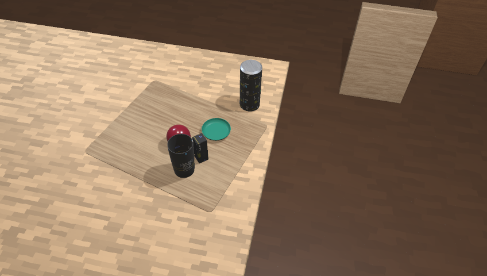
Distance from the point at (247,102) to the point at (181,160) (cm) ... 25.6 cm
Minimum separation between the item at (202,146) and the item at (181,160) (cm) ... 1.0 cm
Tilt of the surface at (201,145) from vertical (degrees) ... 1°
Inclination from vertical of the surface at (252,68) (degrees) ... 89°
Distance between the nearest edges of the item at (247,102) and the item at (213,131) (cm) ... 6.5 cm
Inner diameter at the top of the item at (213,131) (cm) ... 6.9 cm
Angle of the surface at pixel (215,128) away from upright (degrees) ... 90°
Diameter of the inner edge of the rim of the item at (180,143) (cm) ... 5.2 cm
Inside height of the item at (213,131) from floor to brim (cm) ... 1.0 cm
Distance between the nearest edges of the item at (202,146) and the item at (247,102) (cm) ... 16.8 cm
